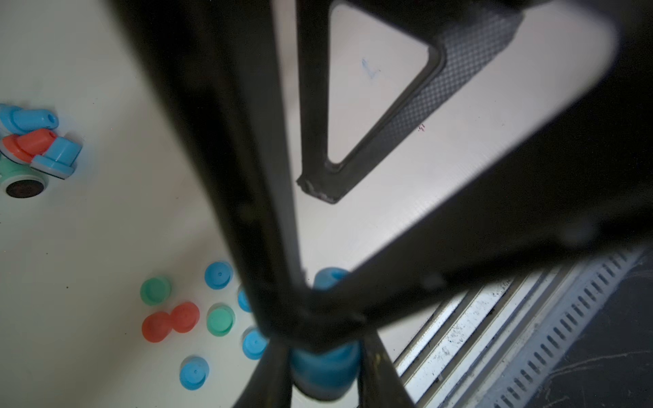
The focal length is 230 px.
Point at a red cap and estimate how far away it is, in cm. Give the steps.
Location: (184, 316)
Opposite edges: (175, 307), (193, 326)
Size in pixels = √((193 - 175)² + (326 - 307)²) = 26 px
True size ≈ 2.6 cm
Depth = focal length · true size / size in pixels = 230 · 2.6 / 26 = 23.0 cm
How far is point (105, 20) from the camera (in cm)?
24.1
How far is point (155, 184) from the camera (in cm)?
23.8
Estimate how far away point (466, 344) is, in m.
0.244
